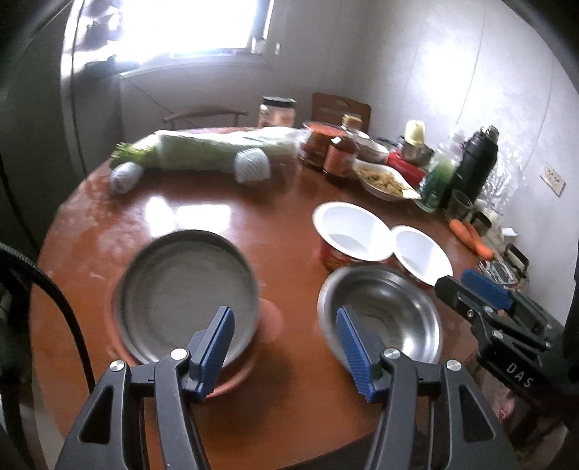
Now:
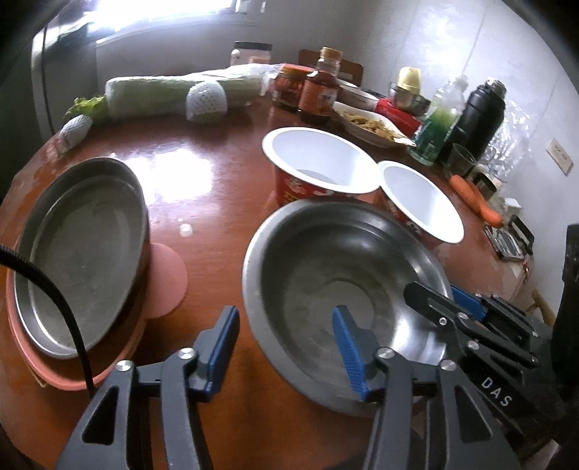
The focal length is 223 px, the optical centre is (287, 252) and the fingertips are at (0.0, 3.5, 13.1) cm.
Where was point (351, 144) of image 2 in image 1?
[372, 215]
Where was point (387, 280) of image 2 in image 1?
[397, 314]
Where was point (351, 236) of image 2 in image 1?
[376, 287]
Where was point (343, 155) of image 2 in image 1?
[366, 224]
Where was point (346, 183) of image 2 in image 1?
[368, 245]
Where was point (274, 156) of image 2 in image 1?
[322, 232]
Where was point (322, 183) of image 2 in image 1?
[356, 253]
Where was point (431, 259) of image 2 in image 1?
[427, 300]
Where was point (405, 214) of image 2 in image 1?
[409, 271]
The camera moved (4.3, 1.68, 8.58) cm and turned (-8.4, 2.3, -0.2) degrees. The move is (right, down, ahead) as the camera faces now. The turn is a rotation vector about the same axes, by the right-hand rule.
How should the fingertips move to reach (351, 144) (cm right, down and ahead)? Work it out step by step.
Same point in image 1: (372, 215)
Lens distortion: too large to triangulate
Estimated depth: about 20.7 cm
Right of the camera: about 6.7 cm
Down from the camera: about -11.4 cm
From the fingertips = (right, down, depth) - fingertips = (6.7, -11.4, 20.7) - (0.0, 3.5, 13.1) = (6.7, -14.9, 7.6) cm
Between the fingers? no
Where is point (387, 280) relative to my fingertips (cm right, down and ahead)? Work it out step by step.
Same point in image 1: (397, 314)
Lens distortion: too large to triangulate
Estimated depth: about 17.0 cm
Right of the camera: about 8.2 cm
Down from the camera: about 2.3 cm
From the fingertips = (right, down, depth) - fingertips = (8.2, 2.3, 17.0) - (0.0, 3.5, 13.1) = (8.2, -1.2, 3.9) cm
Between the fingers? no
